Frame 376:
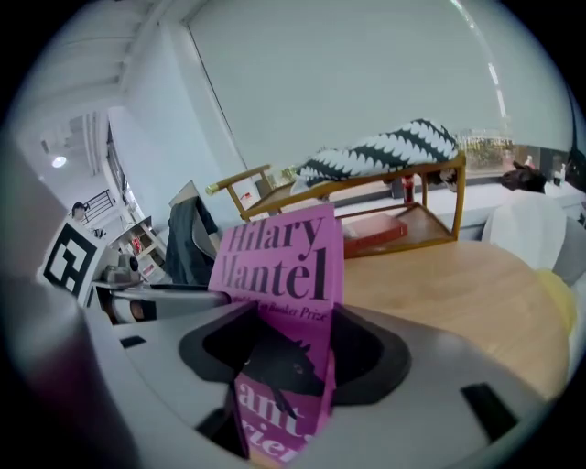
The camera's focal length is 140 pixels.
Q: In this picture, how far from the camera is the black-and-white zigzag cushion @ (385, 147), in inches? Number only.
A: 7.9
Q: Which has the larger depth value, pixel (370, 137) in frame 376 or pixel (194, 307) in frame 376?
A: pixel (370, 137) in frame 376
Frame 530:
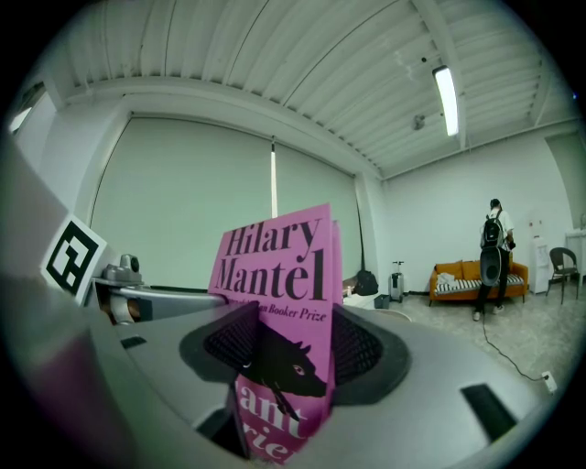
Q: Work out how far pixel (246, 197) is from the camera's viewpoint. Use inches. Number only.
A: 49.7
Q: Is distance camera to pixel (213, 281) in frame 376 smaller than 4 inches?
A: Nope.
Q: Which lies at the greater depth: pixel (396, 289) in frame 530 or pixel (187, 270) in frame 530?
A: pixel (396, 289) in frame 530
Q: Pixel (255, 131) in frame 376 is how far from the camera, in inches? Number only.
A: 27.8
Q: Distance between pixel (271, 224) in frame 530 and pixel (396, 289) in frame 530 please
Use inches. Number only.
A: 121.2
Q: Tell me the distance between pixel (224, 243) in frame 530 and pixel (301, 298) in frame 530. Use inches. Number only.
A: 4.0
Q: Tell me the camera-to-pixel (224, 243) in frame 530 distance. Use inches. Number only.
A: 5.6
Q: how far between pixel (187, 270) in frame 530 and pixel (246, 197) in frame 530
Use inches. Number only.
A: 32.6
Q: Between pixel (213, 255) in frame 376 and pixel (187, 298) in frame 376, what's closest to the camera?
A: pixel (187, 298) in frame 376
